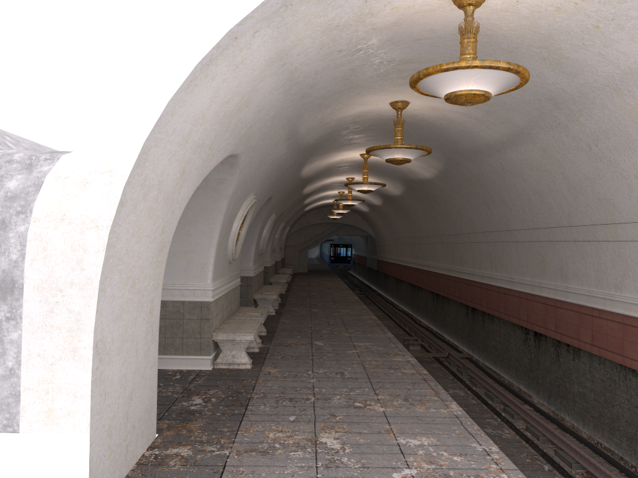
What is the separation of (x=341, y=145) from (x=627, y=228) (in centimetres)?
606

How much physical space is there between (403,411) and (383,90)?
14.0 feet

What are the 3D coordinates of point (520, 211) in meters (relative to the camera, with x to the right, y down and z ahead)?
(3.72, -0.50, 10.18)

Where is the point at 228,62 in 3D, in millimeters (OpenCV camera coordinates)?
(-656, -1277, 3996)

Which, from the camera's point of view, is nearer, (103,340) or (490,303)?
(103,340)

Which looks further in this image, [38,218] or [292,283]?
[292,283]

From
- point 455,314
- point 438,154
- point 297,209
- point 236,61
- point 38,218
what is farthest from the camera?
point 297,209

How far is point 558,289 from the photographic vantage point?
9.21 m

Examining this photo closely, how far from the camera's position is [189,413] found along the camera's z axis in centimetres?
584

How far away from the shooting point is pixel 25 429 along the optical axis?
516cm

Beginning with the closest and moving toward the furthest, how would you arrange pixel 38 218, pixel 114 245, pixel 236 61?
1. pixel 114 245
2. pixel 236 61
3. pixel 38 218

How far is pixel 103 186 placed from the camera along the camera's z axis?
217 inches

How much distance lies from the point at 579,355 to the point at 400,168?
7054mm

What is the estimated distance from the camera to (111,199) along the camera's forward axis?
17.7 ft

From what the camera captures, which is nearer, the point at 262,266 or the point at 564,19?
the point at 564,19

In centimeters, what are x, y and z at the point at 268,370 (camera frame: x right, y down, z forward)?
(-72, 188, 788)

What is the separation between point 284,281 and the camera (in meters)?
20.0

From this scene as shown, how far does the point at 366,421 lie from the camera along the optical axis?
5.72m

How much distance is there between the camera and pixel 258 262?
51.0 ft

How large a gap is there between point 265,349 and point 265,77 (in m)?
5.61

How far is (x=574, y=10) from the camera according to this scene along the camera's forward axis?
4.77m

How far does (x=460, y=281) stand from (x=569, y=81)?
32.0ft

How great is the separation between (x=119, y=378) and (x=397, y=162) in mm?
5488
